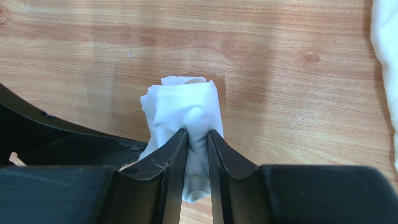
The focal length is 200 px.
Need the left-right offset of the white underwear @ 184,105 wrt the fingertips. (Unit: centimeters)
left 0.7
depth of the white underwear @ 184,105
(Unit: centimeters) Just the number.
13.5
